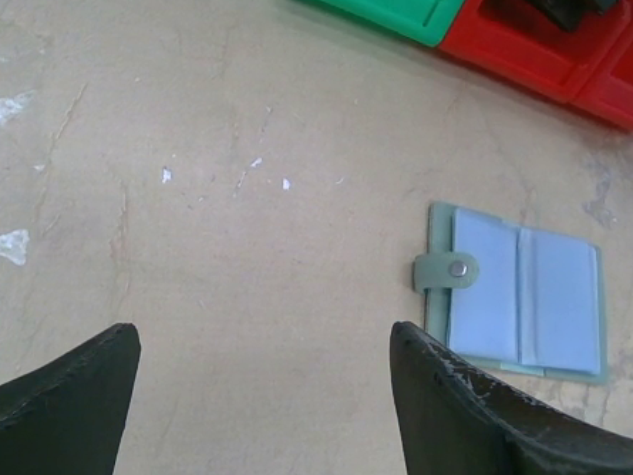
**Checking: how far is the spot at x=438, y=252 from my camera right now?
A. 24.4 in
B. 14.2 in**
B

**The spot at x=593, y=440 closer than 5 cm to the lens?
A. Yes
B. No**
B

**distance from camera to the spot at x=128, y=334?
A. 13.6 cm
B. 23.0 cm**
A

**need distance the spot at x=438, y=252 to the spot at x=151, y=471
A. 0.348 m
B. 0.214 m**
B

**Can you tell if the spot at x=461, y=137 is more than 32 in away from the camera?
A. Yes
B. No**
B

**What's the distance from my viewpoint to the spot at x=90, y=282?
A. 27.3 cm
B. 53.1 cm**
A

